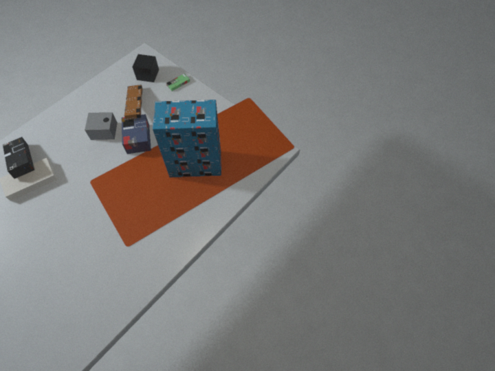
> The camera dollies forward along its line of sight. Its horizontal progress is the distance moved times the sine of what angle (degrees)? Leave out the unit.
29
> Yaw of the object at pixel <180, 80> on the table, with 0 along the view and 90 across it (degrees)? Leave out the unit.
52
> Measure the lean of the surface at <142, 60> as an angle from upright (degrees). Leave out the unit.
90
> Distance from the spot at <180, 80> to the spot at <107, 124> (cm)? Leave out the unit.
25.4
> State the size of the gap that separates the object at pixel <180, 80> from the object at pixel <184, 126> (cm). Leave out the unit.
21.6
